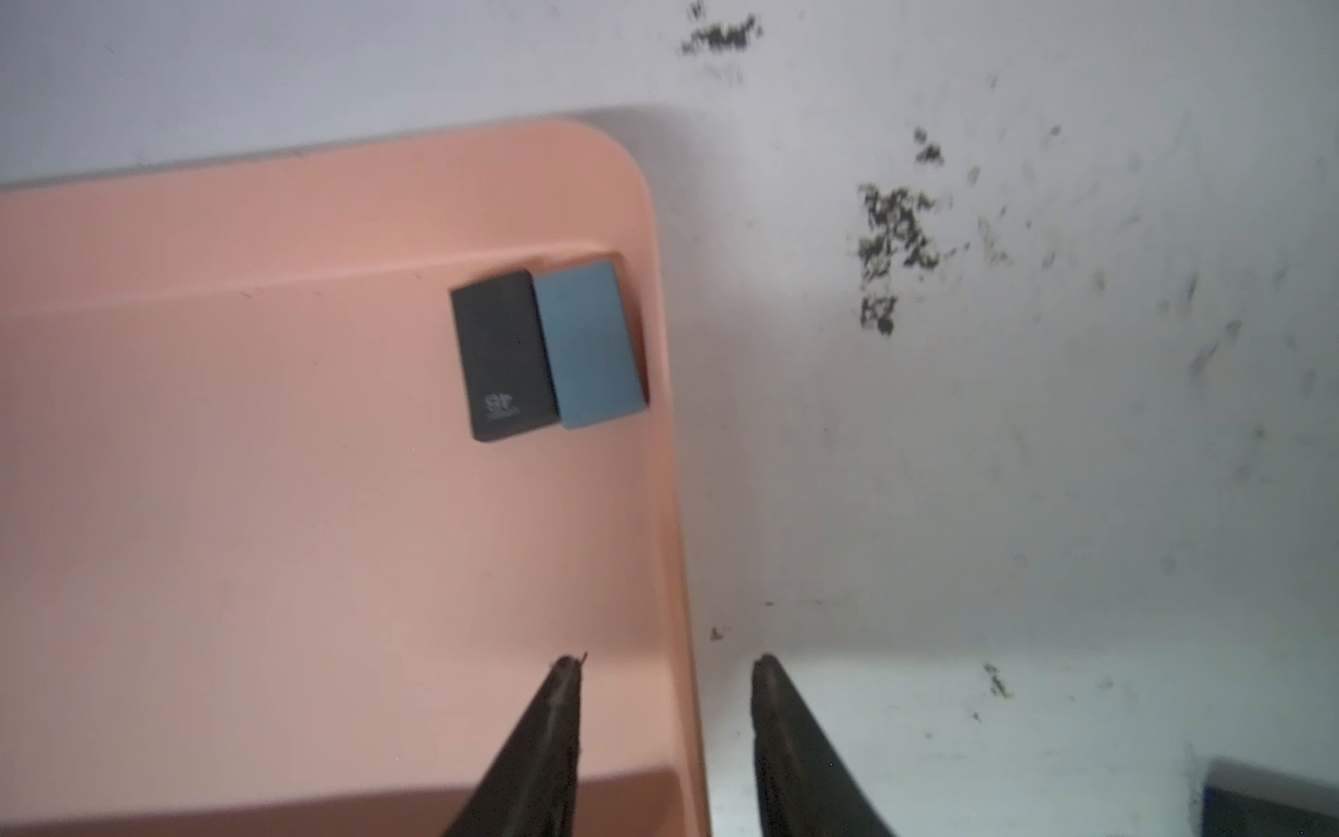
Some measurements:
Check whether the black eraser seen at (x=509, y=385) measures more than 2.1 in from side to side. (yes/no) No
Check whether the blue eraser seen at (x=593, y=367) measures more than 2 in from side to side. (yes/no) No
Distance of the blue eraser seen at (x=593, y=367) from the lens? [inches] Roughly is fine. It's roughly 5 in from the lens.
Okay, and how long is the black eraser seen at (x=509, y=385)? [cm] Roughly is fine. 5 cm end to end.
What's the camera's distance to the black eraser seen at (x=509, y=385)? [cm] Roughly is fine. I'd estimate 14 cm.
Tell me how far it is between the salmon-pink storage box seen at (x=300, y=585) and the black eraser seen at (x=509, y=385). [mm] Just about 85 mm.
